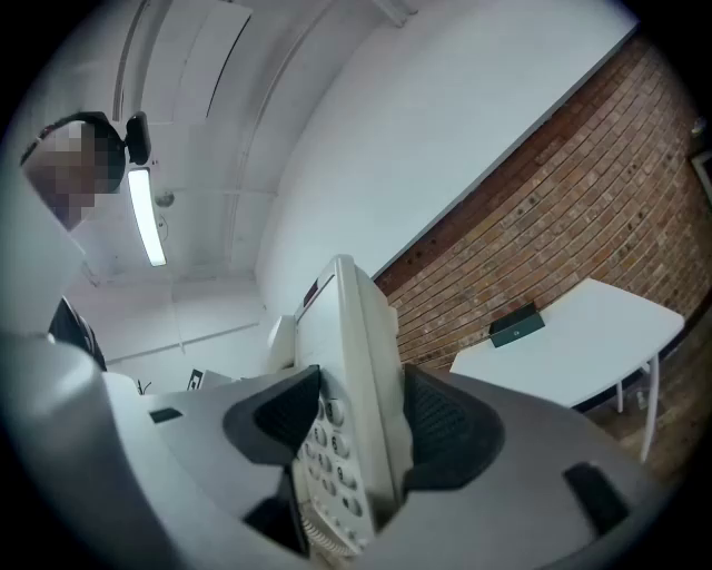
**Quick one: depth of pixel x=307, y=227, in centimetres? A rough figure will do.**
148 cm from the camera.

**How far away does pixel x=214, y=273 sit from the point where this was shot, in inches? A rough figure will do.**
It's about 91 in away.

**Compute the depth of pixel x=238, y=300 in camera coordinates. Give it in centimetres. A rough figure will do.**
Close to 244 cm.

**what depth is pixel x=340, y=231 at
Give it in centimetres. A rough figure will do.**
120 cm, roughly.

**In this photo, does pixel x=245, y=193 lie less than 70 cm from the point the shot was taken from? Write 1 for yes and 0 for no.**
0

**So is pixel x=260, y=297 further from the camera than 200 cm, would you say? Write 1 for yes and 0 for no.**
1

